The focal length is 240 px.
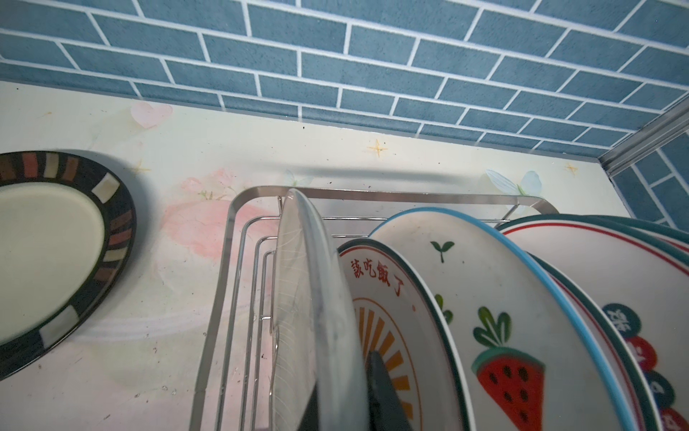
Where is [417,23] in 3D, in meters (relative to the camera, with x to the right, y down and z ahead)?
(0.084, -0.239, 0.306)

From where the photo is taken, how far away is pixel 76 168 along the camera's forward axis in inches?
10.66

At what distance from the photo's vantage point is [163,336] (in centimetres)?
23.6

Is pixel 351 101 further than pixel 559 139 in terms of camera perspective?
No

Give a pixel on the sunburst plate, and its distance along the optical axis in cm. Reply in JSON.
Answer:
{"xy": [391, 317], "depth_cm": 15.1}

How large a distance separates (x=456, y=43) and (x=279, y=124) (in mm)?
273

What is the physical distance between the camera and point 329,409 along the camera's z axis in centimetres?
6.2

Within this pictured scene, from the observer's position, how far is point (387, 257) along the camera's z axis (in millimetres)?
149

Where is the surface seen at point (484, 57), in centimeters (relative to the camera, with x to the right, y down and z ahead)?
(19.0, -22.3, 34.3)

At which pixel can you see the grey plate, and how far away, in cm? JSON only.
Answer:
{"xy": [313, 298], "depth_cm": 8.6}

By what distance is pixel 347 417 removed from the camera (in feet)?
0.202

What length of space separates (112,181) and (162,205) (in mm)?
49

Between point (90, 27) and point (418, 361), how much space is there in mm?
503

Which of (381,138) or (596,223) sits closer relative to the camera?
(596,223)

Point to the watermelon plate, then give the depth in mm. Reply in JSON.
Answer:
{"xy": [484, 317], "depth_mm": 125}

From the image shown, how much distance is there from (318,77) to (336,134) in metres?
0.080

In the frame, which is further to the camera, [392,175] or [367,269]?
[392,175]

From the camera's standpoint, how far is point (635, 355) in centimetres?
14.2

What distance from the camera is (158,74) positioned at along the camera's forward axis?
35.7 centimetres

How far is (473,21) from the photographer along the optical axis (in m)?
0.305
